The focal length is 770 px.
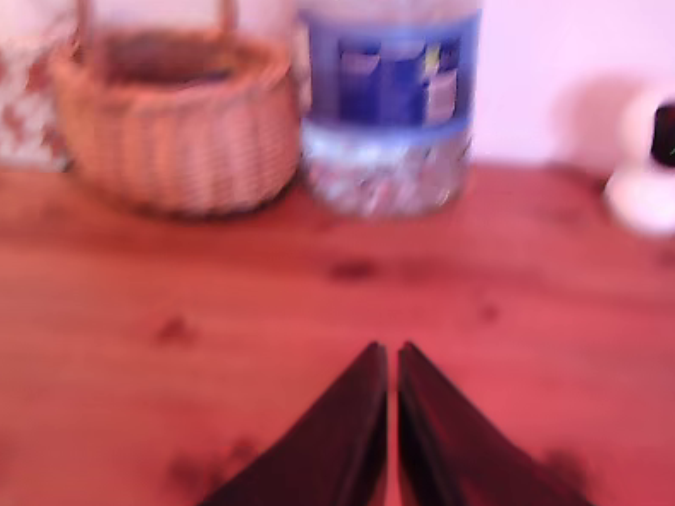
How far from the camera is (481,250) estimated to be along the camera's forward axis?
62.4cm

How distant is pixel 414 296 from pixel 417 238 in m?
0.084

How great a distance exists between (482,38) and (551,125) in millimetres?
110

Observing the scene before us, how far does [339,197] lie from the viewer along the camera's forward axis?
676mm

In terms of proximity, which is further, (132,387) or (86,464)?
(132,387)

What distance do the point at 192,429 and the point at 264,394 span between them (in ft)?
0.159

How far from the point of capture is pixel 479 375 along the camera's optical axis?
0.495m

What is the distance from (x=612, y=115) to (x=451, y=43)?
21.2cm

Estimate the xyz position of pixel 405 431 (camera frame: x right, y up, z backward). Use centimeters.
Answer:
(1.0, -2.5, -11.1)

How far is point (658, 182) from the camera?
24.85 inches

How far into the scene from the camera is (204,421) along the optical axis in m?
0.466

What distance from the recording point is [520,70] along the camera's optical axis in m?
0.707

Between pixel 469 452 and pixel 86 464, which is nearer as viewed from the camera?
pixel 469 452

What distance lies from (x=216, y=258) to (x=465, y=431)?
0.532 m

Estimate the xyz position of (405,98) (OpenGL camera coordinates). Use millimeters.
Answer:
(54, 122, -600)

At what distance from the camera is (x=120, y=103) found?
23.69 inches

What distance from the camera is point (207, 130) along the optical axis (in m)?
0.611

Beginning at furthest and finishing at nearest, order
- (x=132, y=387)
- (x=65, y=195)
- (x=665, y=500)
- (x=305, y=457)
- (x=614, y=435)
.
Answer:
(x=65, y=195)
(x=132, y=387)
(x=614, y=435)
(x=665, y=500)
(x=305, y=457)

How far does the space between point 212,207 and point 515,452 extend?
582mm

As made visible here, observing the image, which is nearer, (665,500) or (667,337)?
(665,500)

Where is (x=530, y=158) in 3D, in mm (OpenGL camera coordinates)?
(192, 94, -756)

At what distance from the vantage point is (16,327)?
0.548 meters

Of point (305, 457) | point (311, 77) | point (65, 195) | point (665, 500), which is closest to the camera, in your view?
point (305, 457)
